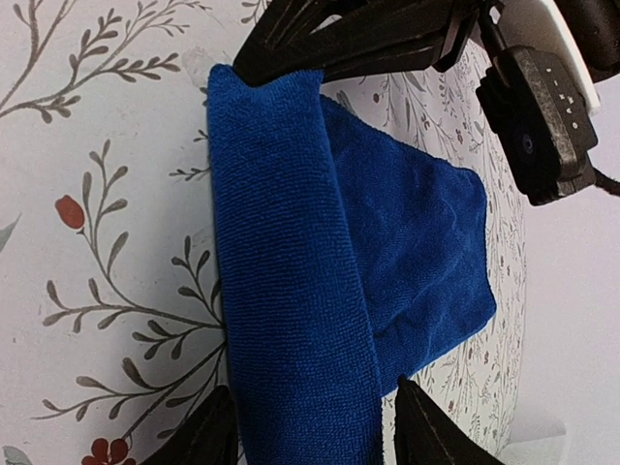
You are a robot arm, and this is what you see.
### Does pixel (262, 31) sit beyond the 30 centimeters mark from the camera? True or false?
False

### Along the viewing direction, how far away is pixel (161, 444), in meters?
0.086 meters

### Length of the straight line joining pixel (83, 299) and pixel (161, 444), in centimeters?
5.4 centimeters

